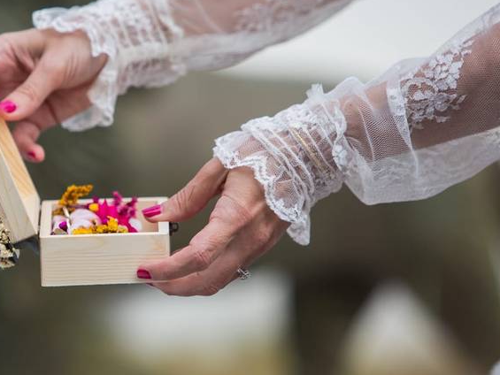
Q1. Grasp planning: width of the ruffled lace cuff at pixel (x=293, y=158)? No need to be exact. Tell me briefly.
A1. Roughly 92 millimetres.

